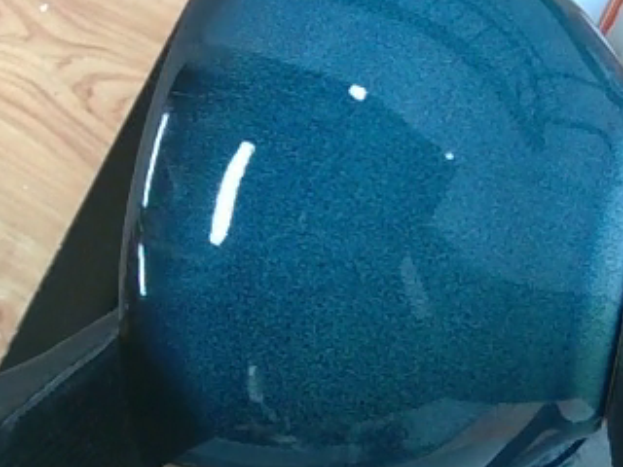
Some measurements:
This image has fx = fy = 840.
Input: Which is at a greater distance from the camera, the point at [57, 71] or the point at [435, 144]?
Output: That's the point at [57, 71].
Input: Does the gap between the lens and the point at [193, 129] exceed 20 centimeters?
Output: No.
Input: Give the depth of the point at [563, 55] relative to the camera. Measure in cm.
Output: I'd estimate 12.2 centimeters.
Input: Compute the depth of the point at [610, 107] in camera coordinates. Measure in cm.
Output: Estimated at 12.3 centimeters.
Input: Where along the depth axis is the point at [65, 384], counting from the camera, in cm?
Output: Roughly 10.7 centimeters from the viewpoint.
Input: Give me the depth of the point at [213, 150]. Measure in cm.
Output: Close to 11.2 centimeters.
